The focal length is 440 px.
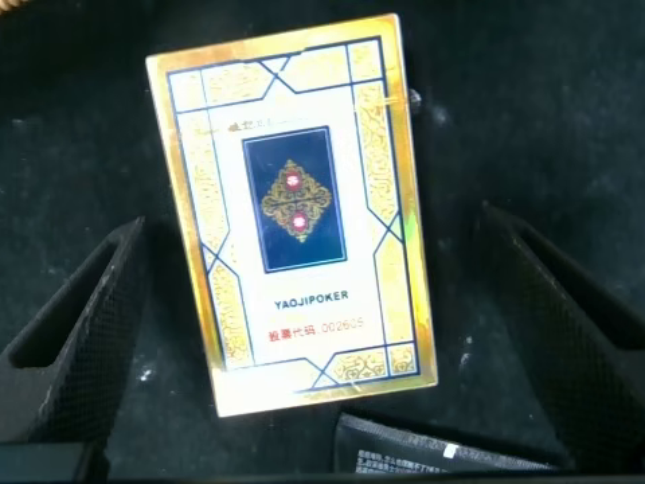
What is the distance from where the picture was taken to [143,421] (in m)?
0.128

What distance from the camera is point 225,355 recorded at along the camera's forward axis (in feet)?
0.360

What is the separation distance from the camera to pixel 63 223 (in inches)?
4.57

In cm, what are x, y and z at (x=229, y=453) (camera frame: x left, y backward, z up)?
(2.9, -13.2, -6.6)

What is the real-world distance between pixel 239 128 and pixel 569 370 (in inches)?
3.32

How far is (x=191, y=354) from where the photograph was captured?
4.97 inches

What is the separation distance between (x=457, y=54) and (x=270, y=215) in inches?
2.65

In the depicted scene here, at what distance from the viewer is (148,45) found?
11.1 cm

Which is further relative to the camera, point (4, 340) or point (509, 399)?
point (509, 399)

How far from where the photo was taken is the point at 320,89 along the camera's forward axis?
0.102 m

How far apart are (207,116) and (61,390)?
65 mm

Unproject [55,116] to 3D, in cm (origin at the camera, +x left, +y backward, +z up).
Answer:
(7.3, -11.1, 3.4)

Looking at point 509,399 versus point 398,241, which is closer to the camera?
point 398,241

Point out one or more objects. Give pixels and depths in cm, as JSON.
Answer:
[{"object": "gold-edged card box", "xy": [294, 209], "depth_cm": 10.6}]

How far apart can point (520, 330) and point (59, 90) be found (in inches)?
5.16

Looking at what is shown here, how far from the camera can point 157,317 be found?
0.405 feet

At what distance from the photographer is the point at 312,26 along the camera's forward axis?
11.5cm

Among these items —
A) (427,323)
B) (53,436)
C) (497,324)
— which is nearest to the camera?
(53,436)
